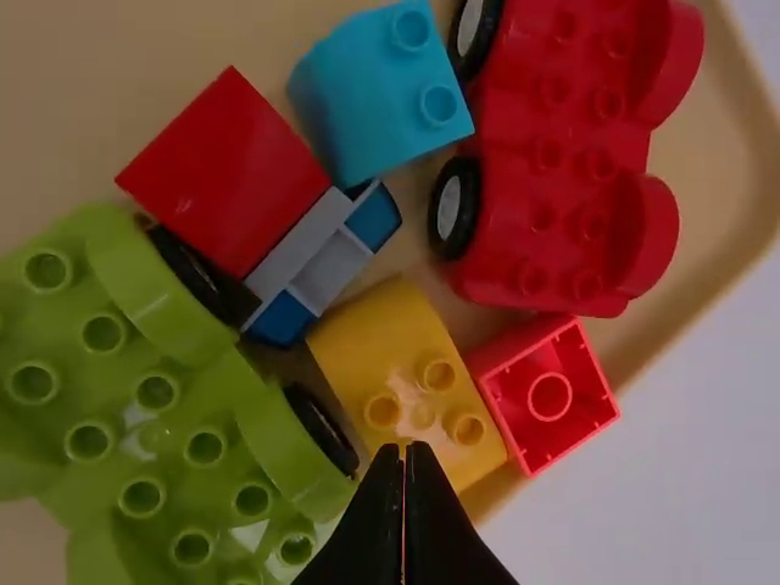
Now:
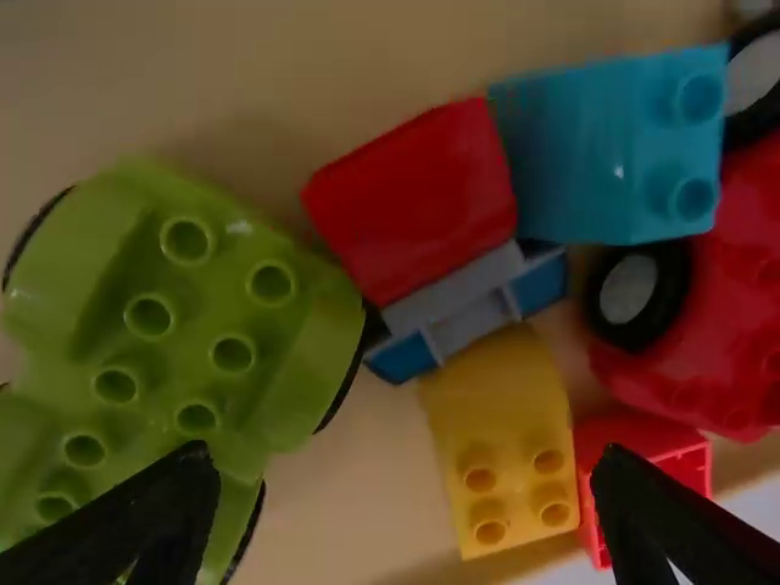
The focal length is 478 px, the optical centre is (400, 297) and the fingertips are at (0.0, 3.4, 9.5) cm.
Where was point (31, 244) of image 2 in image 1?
out of view
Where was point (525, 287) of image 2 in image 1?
[360, 222]
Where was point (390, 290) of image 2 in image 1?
[245, 261]
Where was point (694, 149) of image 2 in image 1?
[426, 67]
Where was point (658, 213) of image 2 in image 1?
[422, 127]
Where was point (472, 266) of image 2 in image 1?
[306, 217]
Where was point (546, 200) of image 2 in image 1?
[345, 148]
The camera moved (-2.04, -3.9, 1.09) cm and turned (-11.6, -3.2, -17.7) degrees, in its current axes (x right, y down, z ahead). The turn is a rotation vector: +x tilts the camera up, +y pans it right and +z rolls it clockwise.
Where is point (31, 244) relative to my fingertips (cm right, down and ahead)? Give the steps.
Match in image 1: out of view, so can't triangulate
Estimated depth ≈ 8.1 cm
Right of the camera = (x - centre x) · depth / focal length = (31 - 400) · 8.1 / 478 = -6.3 cm
Down from the camera = (y - centre y) · depth / focal length = (244 - 297) · 8.1 / 478 = -0.9 cm
From the fingertips = (right, down, depth) - fingertips = (-6.3, -0.9, 8.1) - (0.0, 3.4, 9.5) = (-6.3, -4.3, -1.4) cm
Would closing now pinch that exact spot? no
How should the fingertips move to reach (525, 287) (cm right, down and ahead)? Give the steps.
Match in image 1: (360, 222)
Lens distortion: small
With the camera's turn undone = (360, 222) rotated by (11.6, 3.2, 17.7) degrees = (426, 115)
Disparity in y = 115 - 287 = -172 px
Pixels from centre = 115 - 297 = -182 px
Depth = (focal length · move down - pixels from centre · move ahead) / disparity = (478 · (-3.9) - (-182) · 1.09) / (-172) = (-1864.2 - (-198.38)) / (-172) = -1665.82 / (-172) = 9.7 cm
Right of the camera = (x - centre x) · depth / focal length = (525 - 400) · 9.7 / 478 = 2.5 cm
Down from the camera = (y - centre y) · depth / focal length = (287 - 297) · 9.7 / 478 = -0.2 cm
From the fingertips = (right, down, depth) - fingertips = (2.5, -0.2, 9.7) - (0.0, 3.4, 9.5) = (2.5, -3.6, 0.2) cm
Would closing now pinch that exact spot? no
